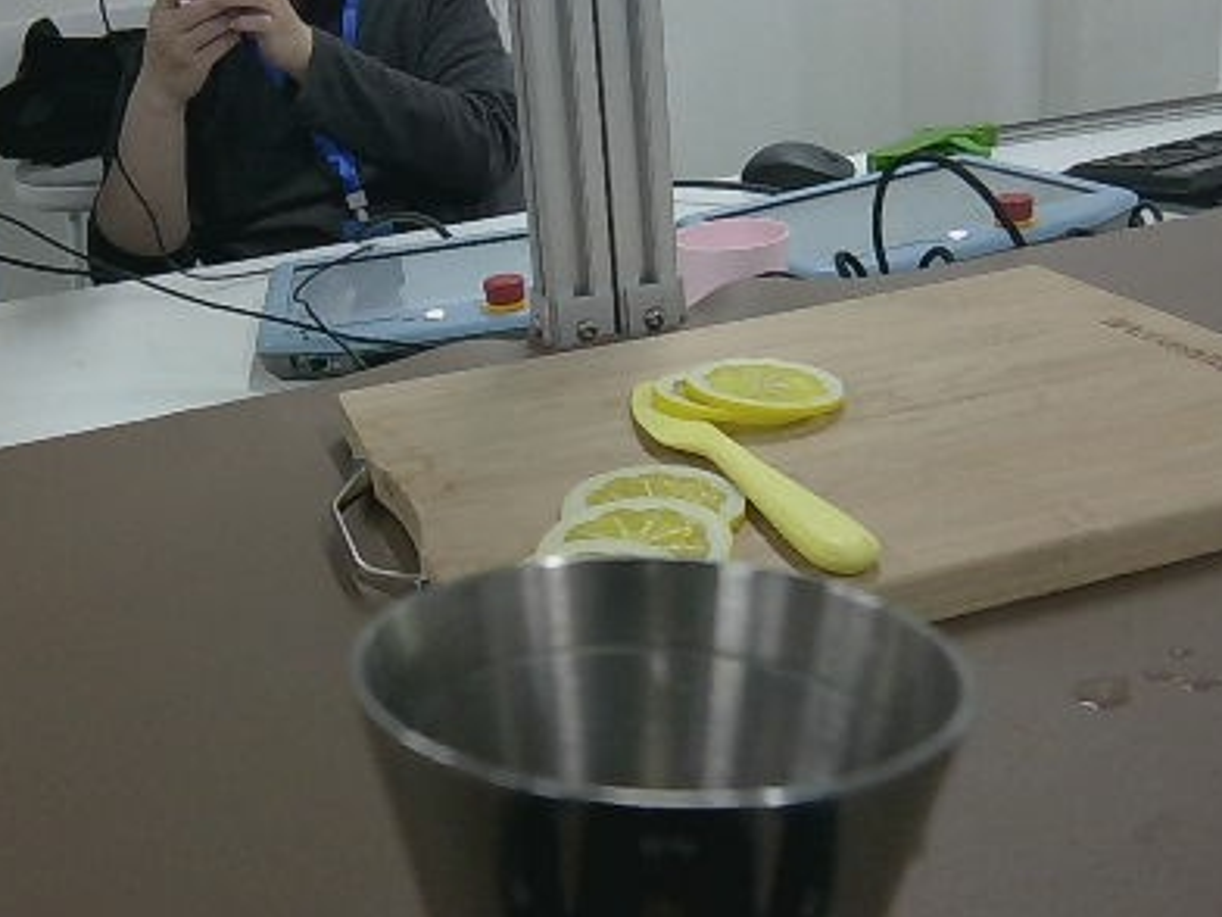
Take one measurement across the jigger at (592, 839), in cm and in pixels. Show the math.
Physical span ≈ 6.2 cm
Edges: (403, 839), (918, 839)
Span in pixels = 918 − 403 = 515 px
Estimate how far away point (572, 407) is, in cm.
55.2
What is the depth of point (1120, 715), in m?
0.36
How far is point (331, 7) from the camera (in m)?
1.64
